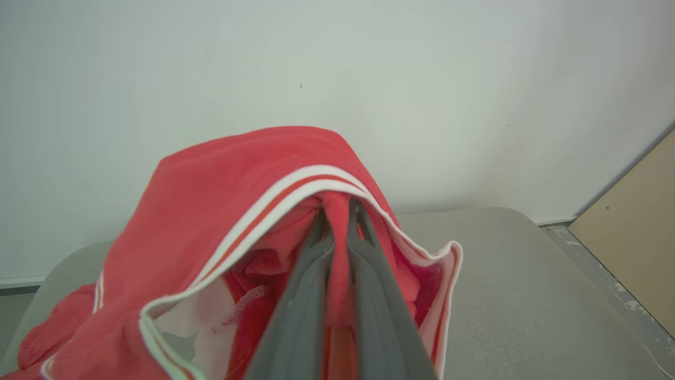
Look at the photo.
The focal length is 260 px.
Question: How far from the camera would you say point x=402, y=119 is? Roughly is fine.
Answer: Around 60 cm.

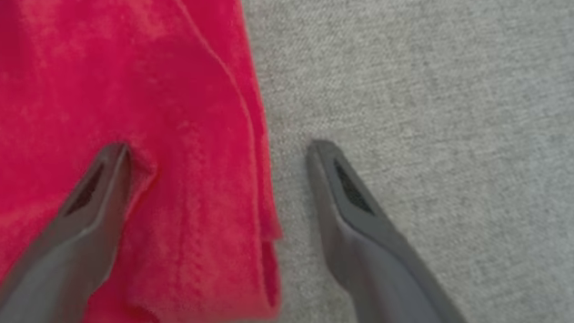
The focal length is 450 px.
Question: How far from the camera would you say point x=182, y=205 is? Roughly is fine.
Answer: Around 10 cm.

